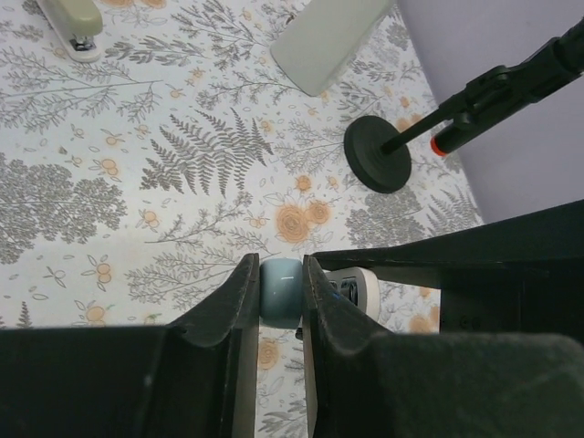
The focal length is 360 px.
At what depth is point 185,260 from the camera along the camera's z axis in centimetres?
33.4

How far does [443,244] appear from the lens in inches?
5.74

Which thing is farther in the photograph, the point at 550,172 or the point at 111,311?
the point at 550,172

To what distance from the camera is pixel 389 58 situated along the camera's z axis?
59.5cm

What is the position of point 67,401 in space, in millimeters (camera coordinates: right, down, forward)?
(-18, 15, 30)

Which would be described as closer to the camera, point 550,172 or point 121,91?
point 121,91

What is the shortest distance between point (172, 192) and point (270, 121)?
0.154 metres

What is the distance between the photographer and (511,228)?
0.438 feet

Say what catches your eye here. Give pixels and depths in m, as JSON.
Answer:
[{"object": "light blue stapler", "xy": [282, 297], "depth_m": 0.127}]

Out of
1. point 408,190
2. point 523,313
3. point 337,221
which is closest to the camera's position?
point 523,313

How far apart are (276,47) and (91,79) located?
226mm

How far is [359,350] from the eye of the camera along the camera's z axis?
0.041 m

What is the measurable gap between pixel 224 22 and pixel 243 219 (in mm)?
255

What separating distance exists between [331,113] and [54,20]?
322mm

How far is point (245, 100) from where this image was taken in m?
0.421

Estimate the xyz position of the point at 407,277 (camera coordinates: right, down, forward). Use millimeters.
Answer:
(59, 27, 171)

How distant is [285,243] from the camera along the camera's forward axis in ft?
1.287

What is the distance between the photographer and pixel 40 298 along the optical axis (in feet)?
0.887
